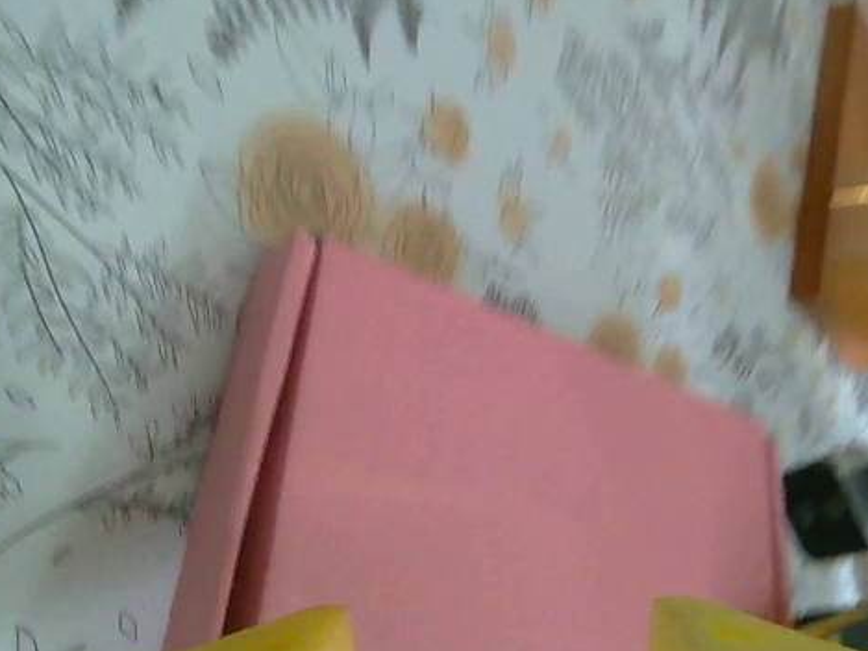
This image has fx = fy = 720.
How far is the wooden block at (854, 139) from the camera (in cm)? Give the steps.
Physical size: about 21.1 cm
Opposite edges: (834, 346), (866, 24)
Size in pixels = sqrt((866 - 834)^2 + (346 - 24)^2) = 324 px
Depth = focal length * physical size / size in pixels = 720 * 21.1 / 324 = 46.9 cm
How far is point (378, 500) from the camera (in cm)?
17.7
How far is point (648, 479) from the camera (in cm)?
25.0
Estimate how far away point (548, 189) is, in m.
0.262
